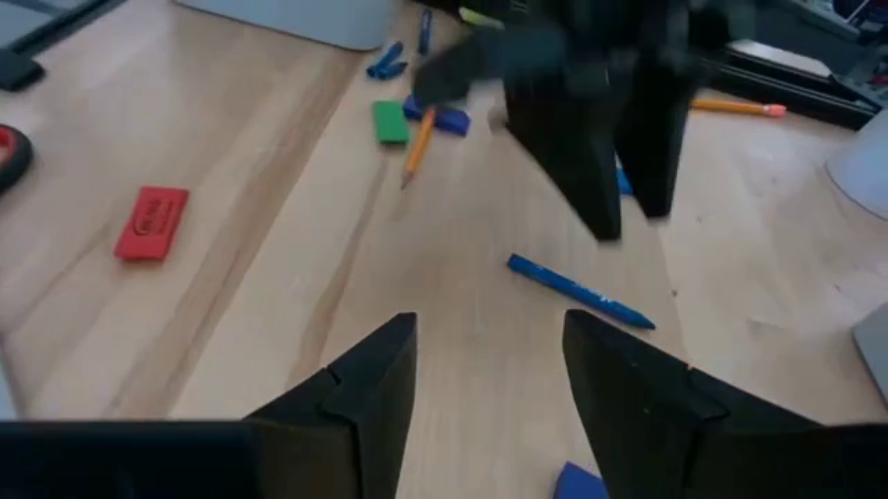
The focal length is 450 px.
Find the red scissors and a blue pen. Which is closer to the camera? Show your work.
Red scissors: at (17, 158), depth ≈ 22.2 cm
Blue pen: at (522, 265), depth ≈ 25.3 cm
Compare the depths: 22.2 < 25.3
Answer: red scissors
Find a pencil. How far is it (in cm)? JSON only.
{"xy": [421, 144], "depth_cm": 29.7}
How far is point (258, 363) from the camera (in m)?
0.191
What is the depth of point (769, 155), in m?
0.406
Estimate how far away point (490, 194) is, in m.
0.291
